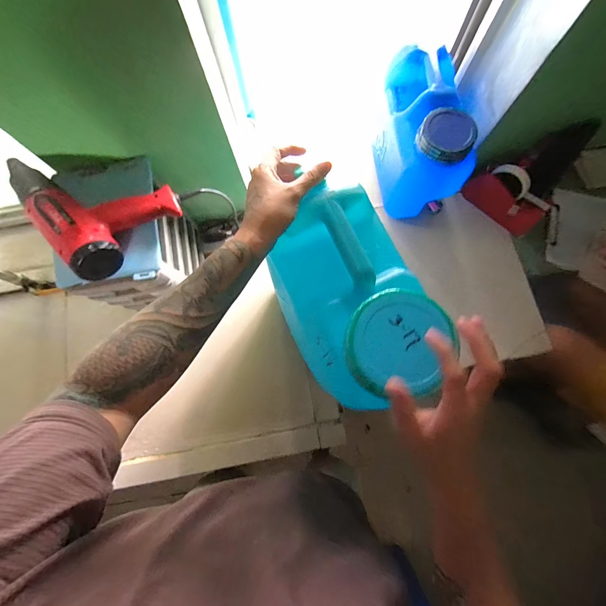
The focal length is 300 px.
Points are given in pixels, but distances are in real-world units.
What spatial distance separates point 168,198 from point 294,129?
0.56m

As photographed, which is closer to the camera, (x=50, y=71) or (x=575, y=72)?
(x=50, y=71)

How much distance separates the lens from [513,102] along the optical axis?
0.58 meters

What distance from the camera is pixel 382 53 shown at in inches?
33.29

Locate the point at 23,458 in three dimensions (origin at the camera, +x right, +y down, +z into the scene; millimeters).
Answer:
(-198, 110, 210)

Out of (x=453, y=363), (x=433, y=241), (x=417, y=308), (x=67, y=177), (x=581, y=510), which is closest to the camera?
(x=453, y=363)

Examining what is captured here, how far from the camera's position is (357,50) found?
838 mm

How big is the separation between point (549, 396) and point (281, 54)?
1.43 metres

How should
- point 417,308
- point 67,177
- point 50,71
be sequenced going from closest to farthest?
point 417,308, point 50,71, point 67,177

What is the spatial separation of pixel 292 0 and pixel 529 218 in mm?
809

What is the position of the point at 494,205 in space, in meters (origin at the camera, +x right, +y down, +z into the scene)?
(0.489, -0.250, 0.757)

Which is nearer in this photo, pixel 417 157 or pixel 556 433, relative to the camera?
pixel 417 157

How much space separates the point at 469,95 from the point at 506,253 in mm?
379

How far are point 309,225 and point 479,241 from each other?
0.57 meters

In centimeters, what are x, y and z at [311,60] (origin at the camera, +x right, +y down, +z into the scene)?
(2.3, -66.8, 81.7)

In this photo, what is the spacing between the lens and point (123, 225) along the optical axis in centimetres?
49.7

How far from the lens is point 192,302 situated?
316 millimetres

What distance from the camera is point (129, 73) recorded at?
0.47m

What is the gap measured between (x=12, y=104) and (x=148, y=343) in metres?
0.46

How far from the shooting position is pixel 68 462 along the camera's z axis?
218 millimetres

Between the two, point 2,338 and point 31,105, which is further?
point 2,338

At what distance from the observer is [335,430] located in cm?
69.0

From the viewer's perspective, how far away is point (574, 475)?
3.442ft
